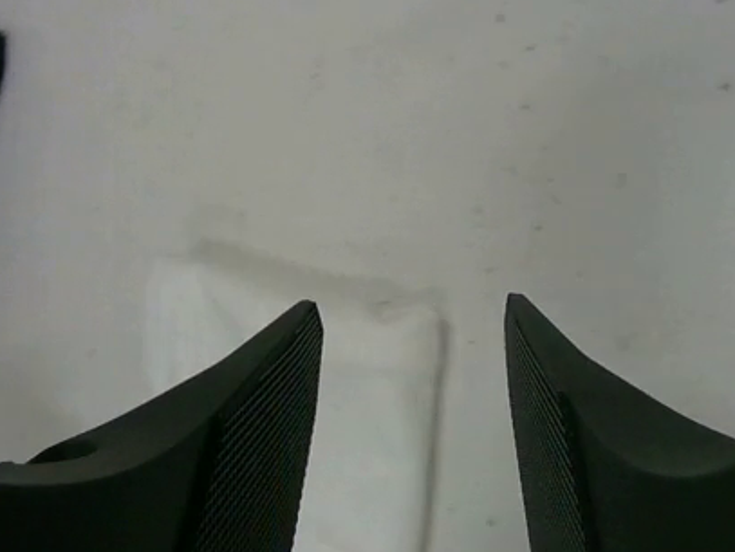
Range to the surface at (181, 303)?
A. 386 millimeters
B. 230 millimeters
A

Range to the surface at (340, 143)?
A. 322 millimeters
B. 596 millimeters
A

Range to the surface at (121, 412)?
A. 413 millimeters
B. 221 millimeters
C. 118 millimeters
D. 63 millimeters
A

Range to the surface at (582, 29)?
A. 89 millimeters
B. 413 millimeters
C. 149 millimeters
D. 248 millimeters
D

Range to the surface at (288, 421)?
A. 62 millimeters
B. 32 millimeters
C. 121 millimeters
C

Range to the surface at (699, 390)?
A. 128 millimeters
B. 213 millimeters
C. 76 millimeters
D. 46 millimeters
B

